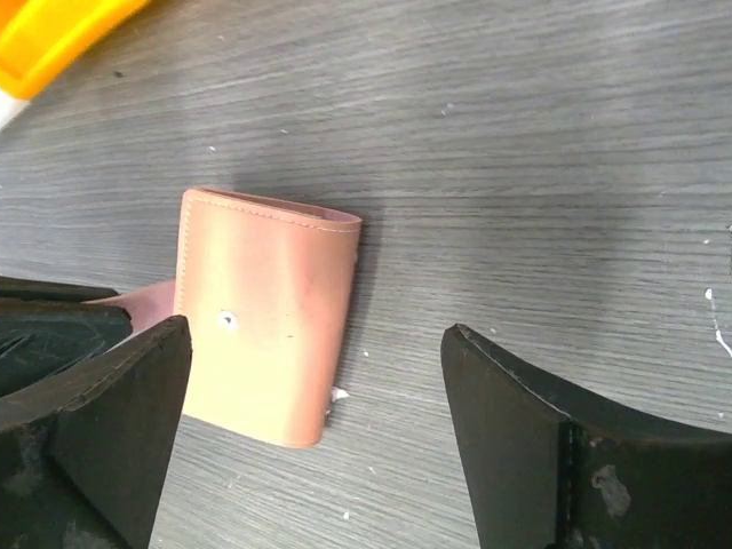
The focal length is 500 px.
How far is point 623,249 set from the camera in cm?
16.0

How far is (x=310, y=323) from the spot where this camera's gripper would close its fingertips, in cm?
4.9

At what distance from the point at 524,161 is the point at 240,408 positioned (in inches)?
5.99

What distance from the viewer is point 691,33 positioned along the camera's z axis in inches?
5.62

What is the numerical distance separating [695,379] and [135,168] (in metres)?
0.267

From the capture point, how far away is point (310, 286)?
0.193 meters

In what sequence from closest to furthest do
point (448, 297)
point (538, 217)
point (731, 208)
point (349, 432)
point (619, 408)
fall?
point (619, 408) < point (731, 208) < point (538, 217) < point (448, 297) < point (349, 432)

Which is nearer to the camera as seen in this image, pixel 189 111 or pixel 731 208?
pixel 731 208

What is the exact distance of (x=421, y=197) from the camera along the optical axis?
0.189m

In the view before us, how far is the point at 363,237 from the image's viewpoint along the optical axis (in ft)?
0.669

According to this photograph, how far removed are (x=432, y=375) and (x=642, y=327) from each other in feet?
0.247

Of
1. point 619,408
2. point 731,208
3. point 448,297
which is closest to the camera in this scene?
point 619,408

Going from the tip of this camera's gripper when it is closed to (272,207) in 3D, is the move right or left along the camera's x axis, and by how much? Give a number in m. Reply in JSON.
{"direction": "left", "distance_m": 0.021}

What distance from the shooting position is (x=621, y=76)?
0.498 ft

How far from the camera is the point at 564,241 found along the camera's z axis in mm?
168

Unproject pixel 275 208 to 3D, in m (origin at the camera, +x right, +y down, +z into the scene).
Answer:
(-0.035, -0.025, 0.189)

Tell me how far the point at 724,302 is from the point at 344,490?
0.558ft

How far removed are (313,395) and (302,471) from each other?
0.200ft

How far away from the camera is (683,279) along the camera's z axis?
0.507 ft

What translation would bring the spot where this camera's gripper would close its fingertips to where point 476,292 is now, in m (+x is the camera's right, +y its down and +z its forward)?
(0.056, -0.011, 0.037)

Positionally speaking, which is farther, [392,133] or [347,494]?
[347,494]

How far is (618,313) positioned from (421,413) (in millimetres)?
84

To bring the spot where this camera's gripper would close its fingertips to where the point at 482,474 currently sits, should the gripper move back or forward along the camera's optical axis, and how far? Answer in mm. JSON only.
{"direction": "back", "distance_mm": 34}

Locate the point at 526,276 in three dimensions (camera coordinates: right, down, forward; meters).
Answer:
(0.055, 0.001, 0.176)

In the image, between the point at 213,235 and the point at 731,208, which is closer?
the point at 731,208

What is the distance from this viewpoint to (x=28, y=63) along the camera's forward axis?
0.234 meters

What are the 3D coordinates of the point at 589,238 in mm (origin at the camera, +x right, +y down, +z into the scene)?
(71, -12, 164)
